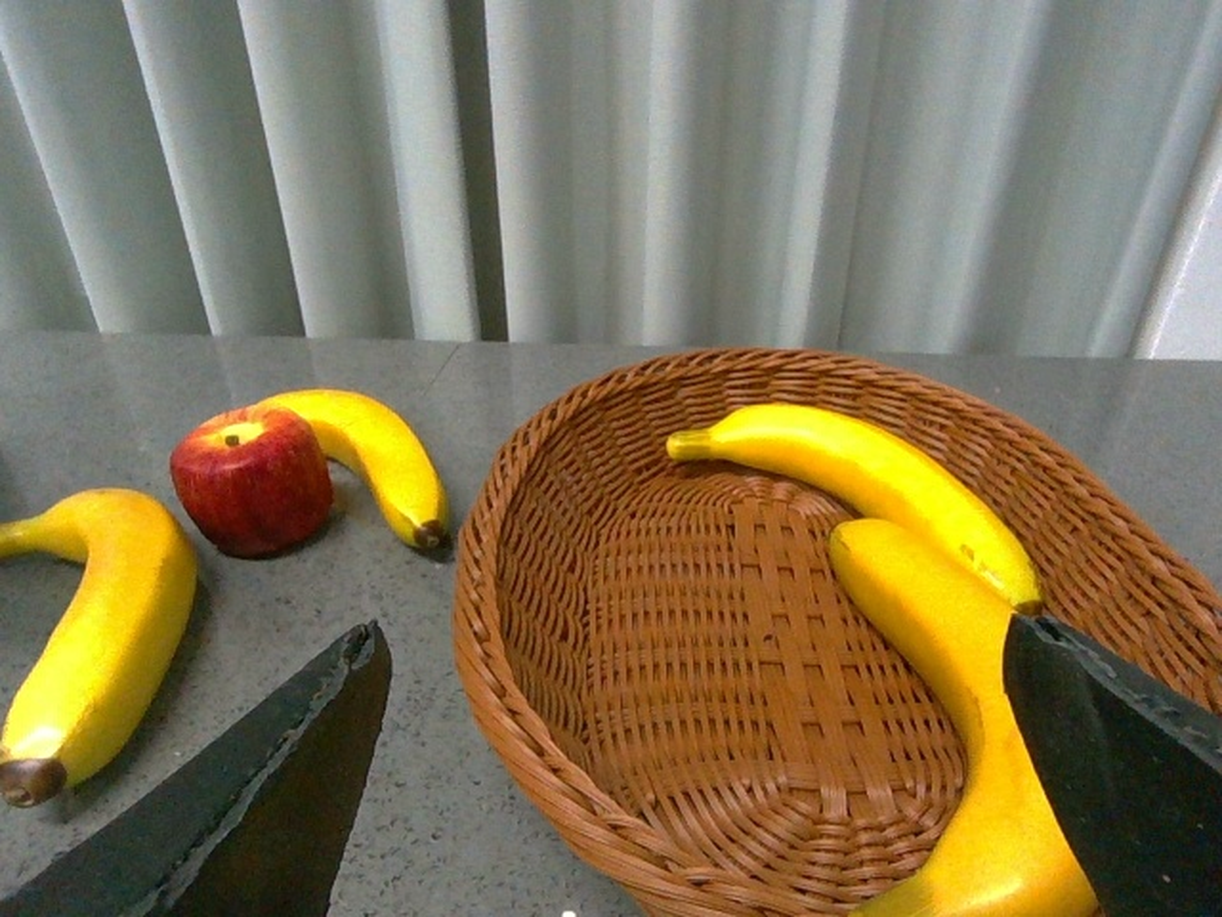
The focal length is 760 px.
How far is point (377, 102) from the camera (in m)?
0.581
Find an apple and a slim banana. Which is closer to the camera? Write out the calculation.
Apple: at (252, 476), depth ≈ 34.8 cm
Slim banana: at (363, 434), depth ≈ 40.9 cm
Compare the depths: 34.8 < 40.9
Closer to the camera: apple
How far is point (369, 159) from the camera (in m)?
0.608
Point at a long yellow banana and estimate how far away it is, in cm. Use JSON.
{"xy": [83, 698], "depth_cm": 25.4}
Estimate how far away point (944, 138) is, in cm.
56.6
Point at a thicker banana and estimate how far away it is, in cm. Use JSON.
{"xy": [1003, 860], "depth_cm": 18.2}
